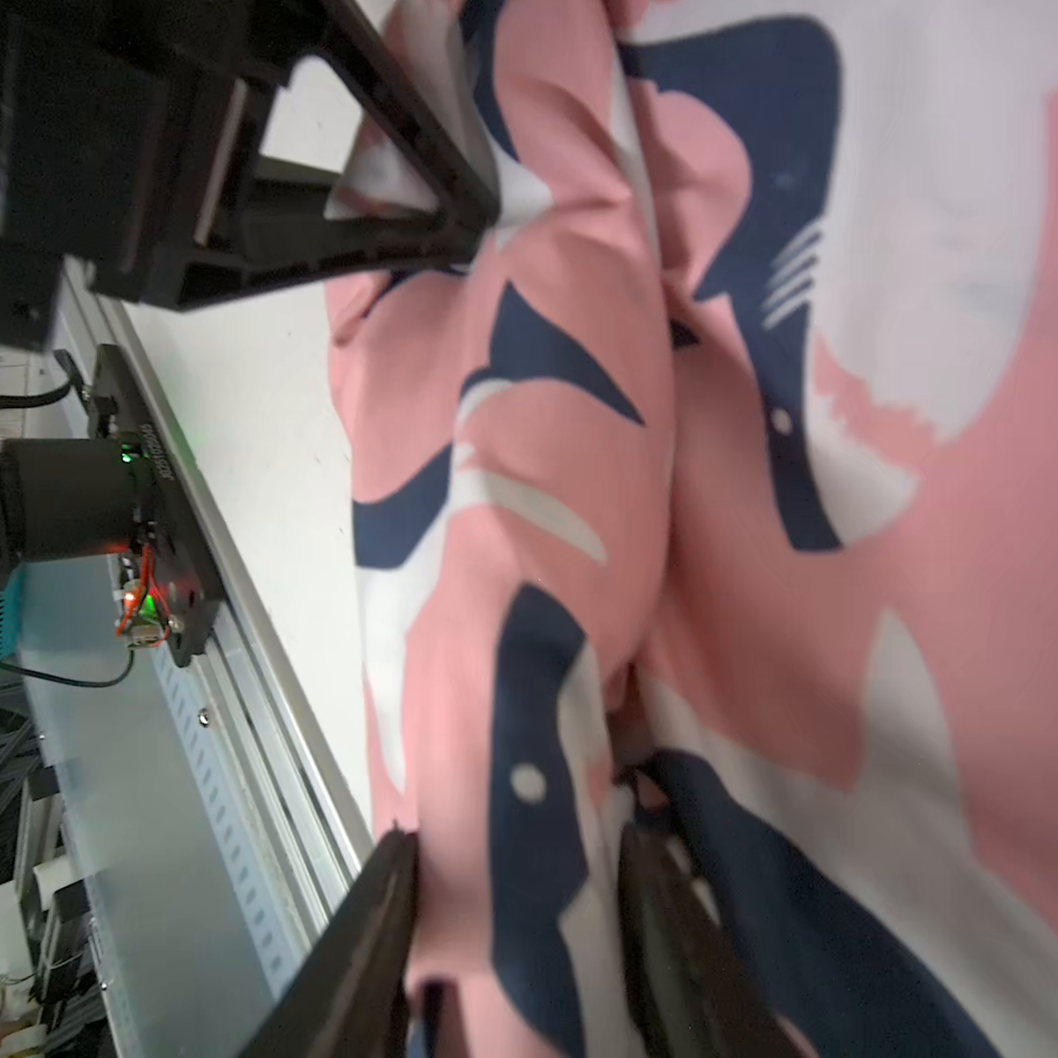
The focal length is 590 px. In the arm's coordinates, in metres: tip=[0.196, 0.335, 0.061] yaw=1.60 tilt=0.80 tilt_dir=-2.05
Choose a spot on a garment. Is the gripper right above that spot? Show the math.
Garment: at (854, 435)
Where the gripper would land: (639, 767)
Offset right in the picture ≈ 0.035 m
Offset up in the picture ≈ 0.064 m
Picture right, in the arm's axes = (cos(yaw), sin(yaw)) = (cos(1.60), sin(1.60)) = (-0.029, 1.000)
Picture up, in the arm's axes = (-sin(yaw), cos(yaw)) = (-1.000, -0.029)
Move = offset right × picture right + offset up × picture up = 0.035 × (-0.029, 1.000) + 0.064 × (-1.000, -0.029) = (-0.065, 0.033) m
New position = tip + move = (0.196, 0.335) + (-0.065, 0.033) = (0.131, 0.368) m
Length of the move = √((-0.065)² + 0.033²) = 0.073 m
Lined up (within 0.02 m)? 0.073 ≥ 0.02, so no
